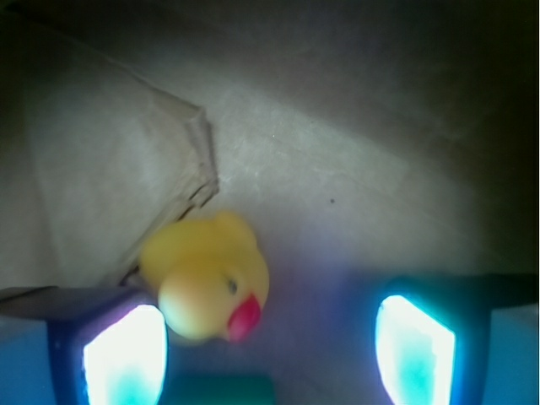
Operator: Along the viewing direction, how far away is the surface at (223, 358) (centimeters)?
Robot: Approx. 8.6cm
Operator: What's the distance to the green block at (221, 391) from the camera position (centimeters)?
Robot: Approx. 8.1cm
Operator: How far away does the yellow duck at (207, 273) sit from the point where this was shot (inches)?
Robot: Approx. 2.9in
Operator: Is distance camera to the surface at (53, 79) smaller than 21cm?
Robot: Yep
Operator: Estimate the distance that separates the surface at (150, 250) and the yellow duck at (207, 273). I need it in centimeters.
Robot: Approx. 2.2cm
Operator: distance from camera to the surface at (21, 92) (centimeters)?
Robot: Approx. 8.9cm
